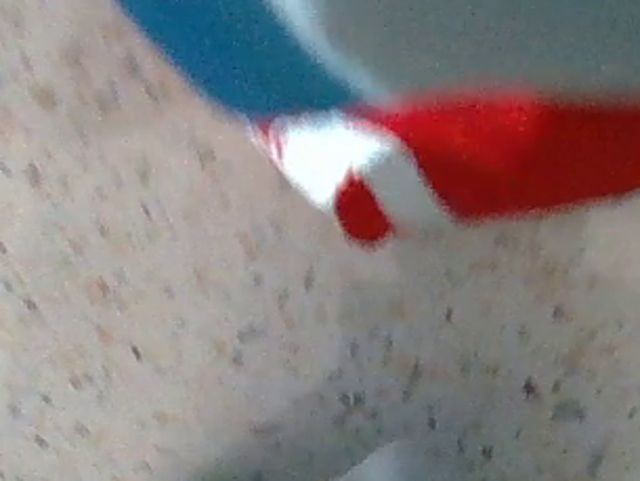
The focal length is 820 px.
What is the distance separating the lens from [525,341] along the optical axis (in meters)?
0.131

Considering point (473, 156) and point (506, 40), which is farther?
point (473, 156)

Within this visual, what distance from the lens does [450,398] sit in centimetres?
13.5

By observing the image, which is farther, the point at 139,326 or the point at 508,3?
the point at 139,326

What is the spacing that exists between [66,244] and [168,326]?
2.2 centimetres

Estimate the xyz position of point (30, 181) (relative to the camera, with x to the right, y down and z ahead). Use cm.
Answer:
(-4.9, -1.0, 14.6)

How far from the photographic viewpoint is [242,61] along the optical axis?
6.9cm

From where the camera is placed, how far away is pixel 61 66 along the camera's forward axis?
14.3 cm

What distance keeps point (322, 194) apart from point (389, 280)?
0.037m

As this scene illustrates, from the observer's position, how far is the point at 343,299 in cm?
13.7

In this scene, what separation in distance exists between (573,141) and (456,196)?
1.9 centimetres

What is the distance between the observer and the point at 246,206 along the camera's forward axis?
139 millimetres

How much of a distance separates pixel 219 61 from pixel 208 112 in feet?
0.226

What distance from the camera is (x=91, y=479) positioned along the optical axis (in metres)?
0.149

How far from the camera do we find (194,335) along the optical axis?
0.468 ft

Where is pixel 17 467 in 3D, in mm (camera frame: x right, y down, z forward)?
(-55, 41, 152)

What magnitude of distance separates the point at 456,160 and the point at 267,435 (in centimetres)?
7.3

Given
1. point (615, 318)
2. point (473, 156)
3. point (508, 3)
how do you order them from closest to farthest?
1. point (508, 3)
2. point (473, 156)
3. point (615, 318)

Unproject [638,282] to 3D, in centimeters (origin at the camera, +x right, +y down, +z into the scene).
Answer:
(5.1, 0.7, 12.7)

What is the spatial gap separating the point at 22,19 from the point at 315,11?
3.92 inches

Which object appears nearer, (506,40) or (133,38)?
(506,40)

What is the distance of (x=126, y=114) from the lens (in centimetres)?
14.1

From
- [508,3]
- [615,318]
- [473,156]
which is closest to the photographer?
[508,3]
